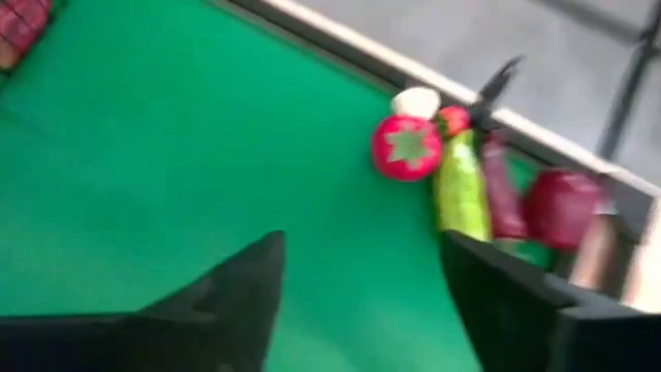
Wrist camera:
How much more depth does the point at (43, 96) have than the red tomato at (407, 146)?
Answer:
roughly 6.3cm
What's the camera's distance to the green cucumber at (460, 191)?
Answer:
roughly 33.3cm
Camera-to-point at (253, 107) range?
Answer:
roughly 39.2cm
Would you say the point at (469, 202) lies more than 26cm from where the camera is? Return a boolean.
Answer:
true
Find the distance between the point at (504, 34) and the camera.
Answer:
roughly 147.9cm
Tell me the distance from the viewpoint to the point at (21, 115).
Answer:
roughly 37.9cm
